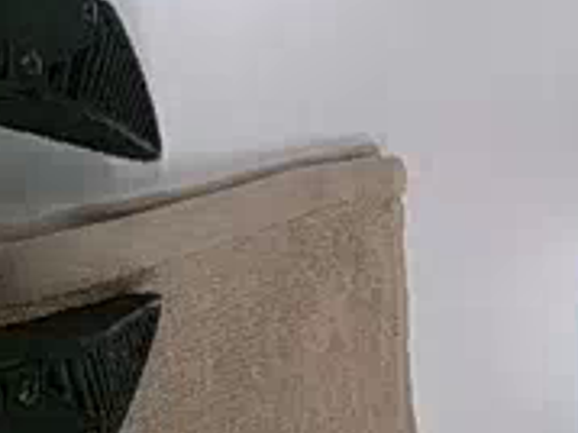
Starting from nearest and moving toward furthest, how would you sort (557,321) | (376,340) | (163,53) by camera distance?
(163,53) < (376,340) < (557,321)

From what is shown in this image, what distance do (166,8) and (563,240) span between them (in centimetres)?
27.4

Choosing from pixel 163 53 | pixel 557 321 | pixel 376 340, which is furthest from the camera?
pixel 557 321

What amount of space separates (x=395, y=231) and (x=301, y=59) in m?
0.084

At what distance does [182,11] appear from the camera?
0.819ft

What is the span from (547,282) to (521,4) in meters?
0.159

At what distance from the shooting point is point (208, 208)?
25.1cm

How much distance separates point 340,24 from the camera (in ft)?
0.953

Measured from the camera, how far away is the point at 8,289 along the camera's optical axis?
0.713 ft

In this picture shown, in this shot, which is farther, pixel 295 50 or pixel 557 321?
pixel 557 321

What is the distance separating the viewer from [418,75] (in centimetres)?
32.0

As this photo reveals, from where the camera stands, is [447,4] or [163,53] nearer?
[163,53]

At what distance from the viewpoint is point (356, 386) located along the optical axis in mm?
300

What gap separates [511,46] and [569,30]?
0.055 meters

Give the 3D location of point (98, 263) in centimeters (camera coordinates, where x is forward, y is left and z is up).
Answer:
(22.9, 5.8, -1.5)

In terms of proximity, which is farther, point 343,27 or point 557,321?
point 557,321

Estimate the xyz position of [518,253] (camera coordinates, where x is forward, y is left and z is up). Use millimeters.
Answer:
(377, -128, -21)

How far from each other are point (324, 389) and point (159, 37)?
5.91 inches

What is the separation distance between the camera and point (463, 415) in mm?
358

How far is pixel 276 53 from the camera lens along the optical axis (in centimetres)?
27.3

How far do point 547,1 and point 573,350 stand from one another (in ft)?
0.699

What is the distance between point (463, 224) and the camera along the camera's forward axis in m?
0.348

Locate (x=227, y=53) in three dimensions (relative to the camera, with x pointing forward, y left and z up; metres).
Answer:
(0.261, 0.021, 0.059)
